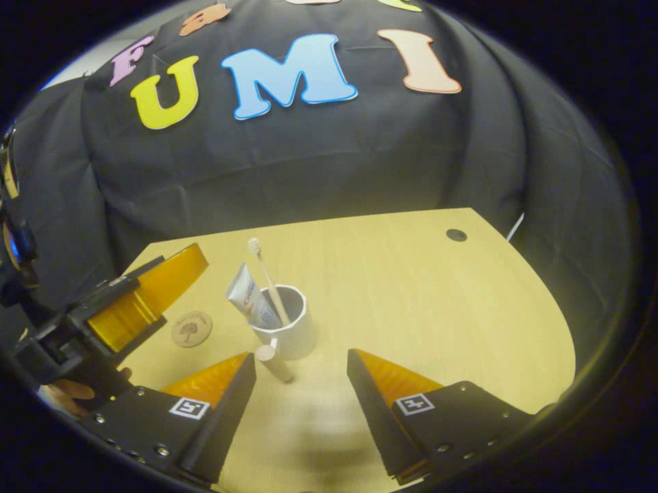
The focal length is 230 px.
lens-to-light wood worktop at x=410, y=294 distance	36 cm.
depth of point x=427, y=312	32 cm.
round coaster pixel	x=192, y=328
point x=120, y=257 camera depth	63 cm.
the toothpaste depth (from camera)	20 cm.
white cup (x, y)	x=290, y=331
